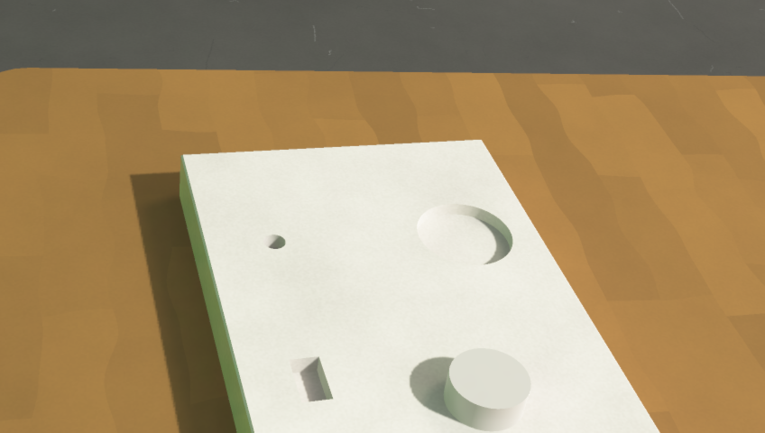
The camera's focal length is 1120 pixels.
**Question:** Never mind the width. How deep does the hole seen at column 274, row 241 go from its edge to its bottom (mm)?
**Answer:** 4

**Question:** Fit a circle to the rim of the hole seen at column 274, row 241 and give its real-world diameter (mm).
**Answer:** 6

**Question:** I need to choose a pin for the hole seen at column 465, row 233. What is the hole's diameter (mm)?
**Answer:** 25

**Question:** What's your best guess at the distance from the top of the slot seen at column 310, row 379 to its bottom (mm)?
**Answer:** 4

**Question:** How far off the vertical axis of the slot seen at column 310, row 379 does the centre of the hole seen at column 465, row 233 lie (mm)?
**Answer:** 68

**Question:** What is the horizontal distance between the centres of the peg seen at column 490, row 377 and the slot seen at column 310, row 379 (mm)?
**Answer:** 38

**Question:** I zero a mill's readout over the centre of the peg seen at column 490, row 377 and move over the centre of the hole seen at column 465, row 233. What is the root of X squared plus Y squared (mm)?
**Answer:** 58

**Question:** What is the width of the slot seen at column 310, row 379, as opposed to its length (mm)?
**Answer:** 7

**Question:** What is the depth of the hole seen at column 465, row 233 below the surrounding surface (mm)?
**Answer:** 3

